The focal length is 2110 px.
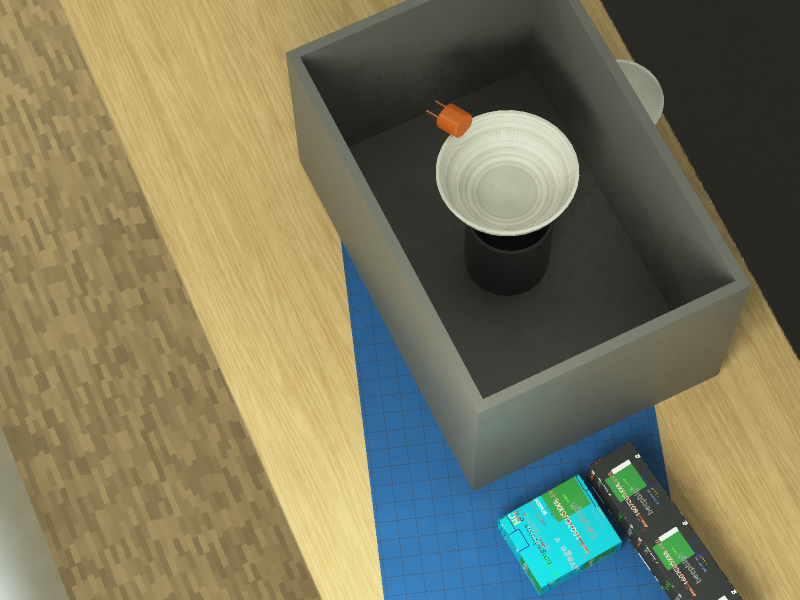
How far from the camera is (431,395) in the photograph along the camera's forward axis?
194.3cm

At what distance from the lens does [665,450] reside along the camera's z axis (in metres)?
1.97

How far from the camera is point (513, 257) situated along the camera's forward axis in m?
1.94

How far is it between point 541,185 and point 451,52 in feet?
0.54

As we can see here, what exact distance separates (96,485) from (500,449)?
1.14 m

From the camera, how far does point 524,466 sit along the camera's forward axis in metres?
1.96

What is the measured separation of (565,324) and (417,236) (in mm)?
169

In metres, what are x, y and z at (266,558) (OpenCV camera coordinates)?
(-0.180, 0.349, 2.846)

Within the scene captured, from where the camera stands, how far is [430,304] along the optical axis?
1.79 metres

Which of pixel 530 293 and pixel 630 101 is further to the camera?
pixel 530 293

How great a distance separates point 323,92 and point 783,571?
24.03 inches

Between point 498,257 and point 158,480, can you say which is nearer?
point 498,257

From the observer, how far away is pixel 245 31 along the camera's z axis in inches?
84.42

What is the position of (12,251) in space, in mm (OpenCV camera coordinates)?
(-555, -69, 3022)

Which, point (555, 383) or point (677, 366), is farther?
point (677, 366)

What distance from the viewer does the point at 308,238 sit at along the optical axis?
2.06 meters

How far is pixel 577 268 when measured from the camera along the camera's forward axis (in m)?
2.04
